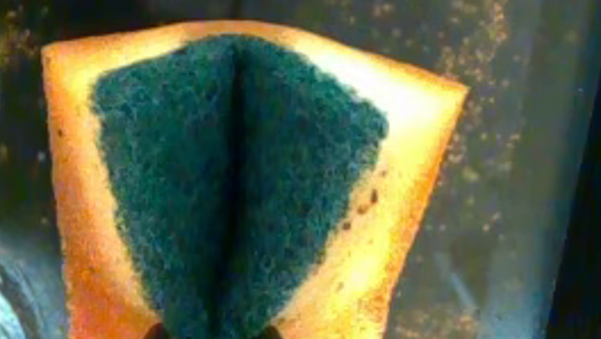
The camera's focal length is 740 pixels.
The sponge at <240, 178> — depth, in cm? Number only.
9.4
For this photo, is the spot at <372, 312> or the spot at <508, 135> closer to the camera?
spot at <372, 312>
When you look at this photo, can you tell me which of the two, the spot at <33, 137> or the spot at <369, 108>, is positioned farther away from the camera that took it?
spot at <33, 137>
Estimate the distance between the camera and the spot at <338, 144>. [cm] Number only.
9.4
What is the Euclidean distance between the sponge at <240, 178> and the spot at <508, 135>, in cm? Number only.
9.9
